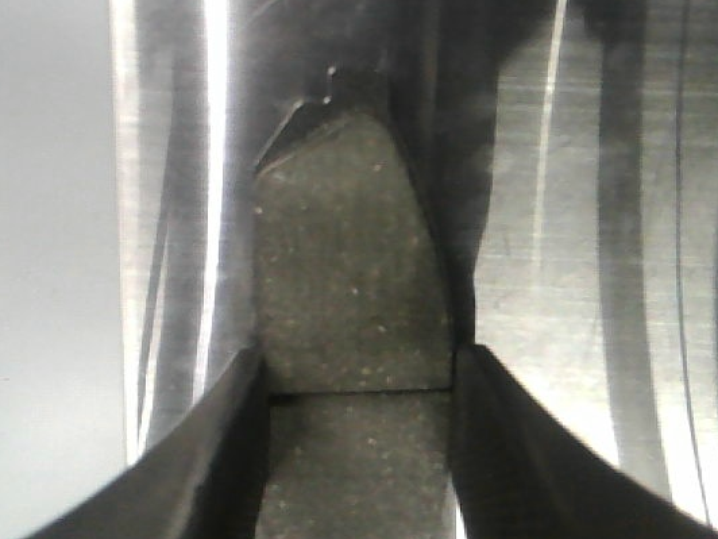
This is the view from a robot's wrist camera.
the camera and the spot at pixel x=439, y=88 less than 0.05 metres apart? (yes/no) No
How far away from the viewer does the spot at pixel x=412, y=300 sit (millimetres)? 111 millimetres
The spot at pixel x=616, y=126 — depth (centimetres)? 12.2 centimetres
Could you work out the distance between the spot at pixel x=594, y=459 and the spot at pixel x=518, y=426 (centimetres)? 1.0 centimetres
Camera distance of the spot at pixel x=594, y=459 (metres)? 0.080 metres
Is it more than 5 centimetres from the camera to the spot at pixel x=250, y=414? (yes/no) Yes
